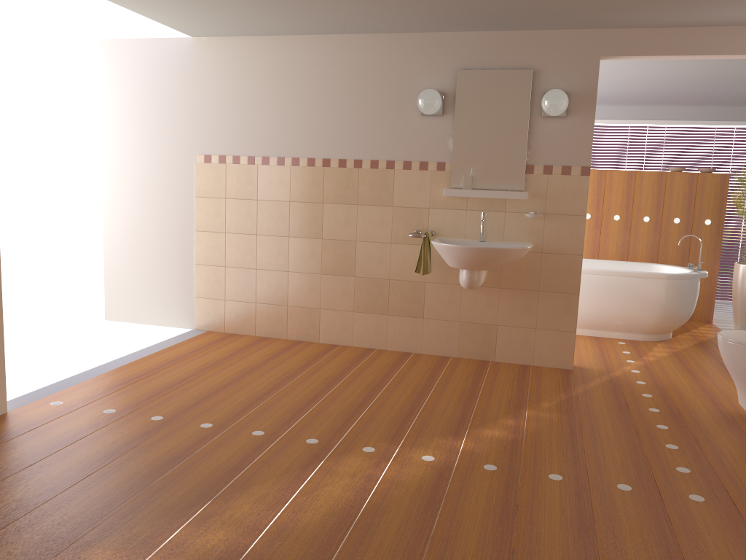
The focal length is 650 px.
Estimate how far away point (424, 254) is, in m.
4.44
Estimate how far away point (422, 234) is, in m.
4.46
